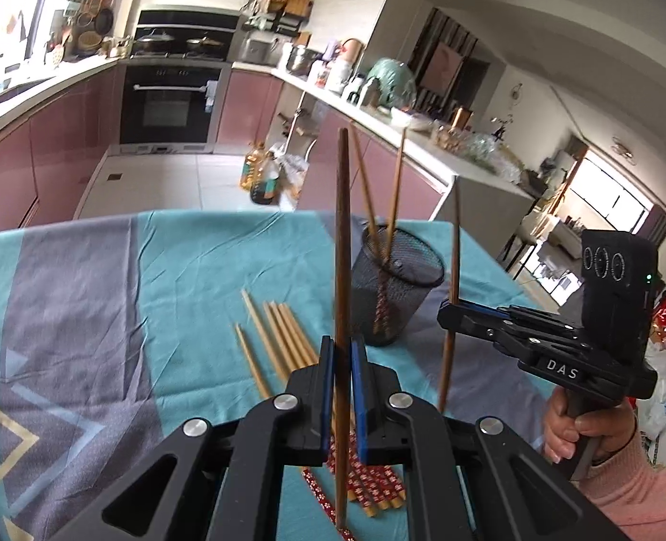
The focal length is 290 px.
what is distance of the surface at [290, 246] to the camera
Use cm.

around 36.5 centimeters

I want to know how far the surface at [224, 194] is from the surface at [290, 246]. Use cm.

around 158.0 centimeters

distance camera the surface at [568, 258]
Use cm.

around 344.5 centimeters

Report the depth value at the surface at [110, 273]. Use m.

around 0.236 meters

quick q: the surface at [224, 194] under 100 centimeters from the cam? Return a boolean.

false

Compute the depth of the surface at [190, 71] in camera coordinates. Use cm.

around 154.2 centimeters

